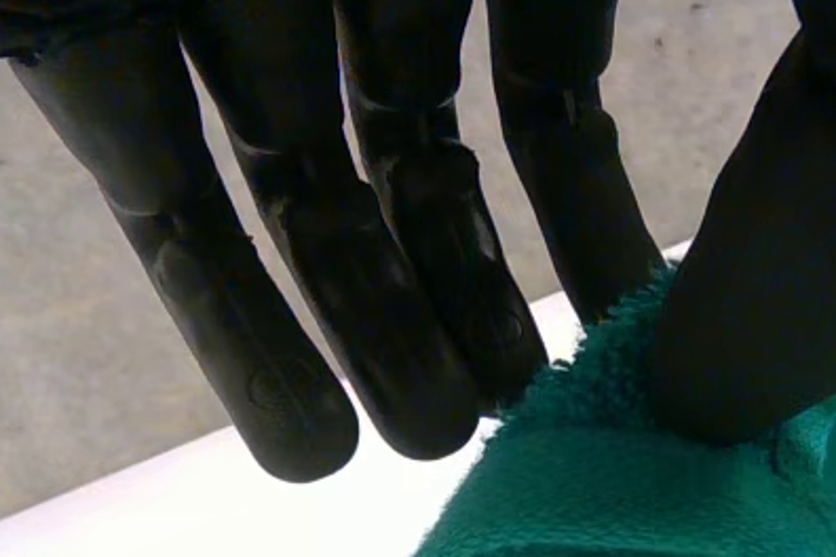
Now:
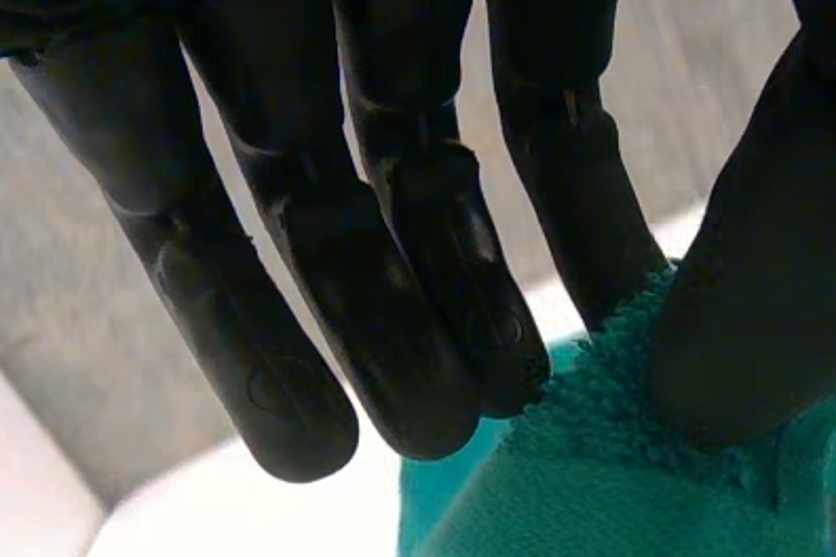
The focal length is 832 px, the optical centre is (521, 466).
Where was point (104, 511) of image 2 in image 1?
out of view
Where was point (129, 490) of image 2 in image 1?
out of view
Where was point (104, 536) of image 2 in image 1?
out of view
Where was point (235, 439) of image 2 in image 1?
[59, 499]
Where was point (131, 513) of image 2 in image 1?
out of view
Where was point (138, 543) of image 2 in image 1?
out of view
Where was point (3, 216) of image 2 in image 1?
out of view
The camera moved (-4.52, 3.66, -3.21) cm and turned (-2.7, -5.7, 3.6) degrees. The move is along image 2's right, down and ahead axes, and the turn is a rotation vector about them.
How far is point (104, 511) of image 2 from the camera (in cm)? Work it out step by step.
Match in image 1: out of view, so can't triangulate
Depth by eye ≈ 65.2 cm
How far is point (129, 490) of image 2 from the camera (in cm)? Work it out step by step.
Match in image 1: out of view, so can't triangulate
Depth by eye ≈ 67.1 cm
